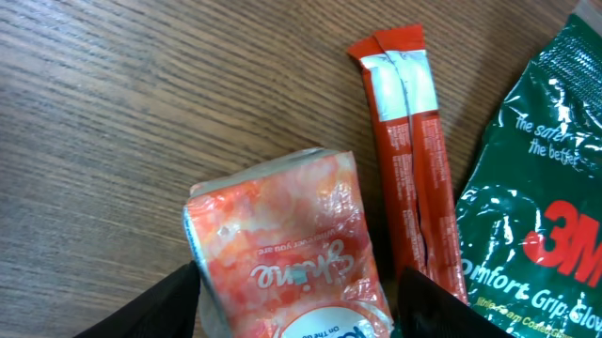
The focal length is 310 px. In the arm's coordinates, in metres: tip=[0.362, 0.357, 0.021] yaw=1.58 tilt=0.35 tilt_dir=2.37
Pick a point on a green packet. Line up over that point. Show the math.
Green packet: at (530, 206)
Spot straight below the gripper: (296, 276)
Gap right in the image: about 0.110 m
Gap up in the image: about 0.011 m
Image right, in the arm's axes = (cos(yaw), sin(yaw)) = (cos(1.58), sin(1.58)) = (-0.009, 1.000)
Image up, in the arm's axes = (-sin(yaw), cos(yaw)) = (-1.000, -0.009)
Move = gap right * image right + gap up * image up = 0.110 * (-0.009, 1.000) + 0.011 * (-1.000, -0.009) = (-0.012, 0.110) m
Target = tip + move = (0.362, 0.357) + (-0.012, 0.110) = (0.350, 0.467) m
Distance to move = sqrt((-0.012)^2 + 0.110^2) = 0.111 m
Lined up before the move (within 0.02 m)? 0.111 >= 0.02, so no
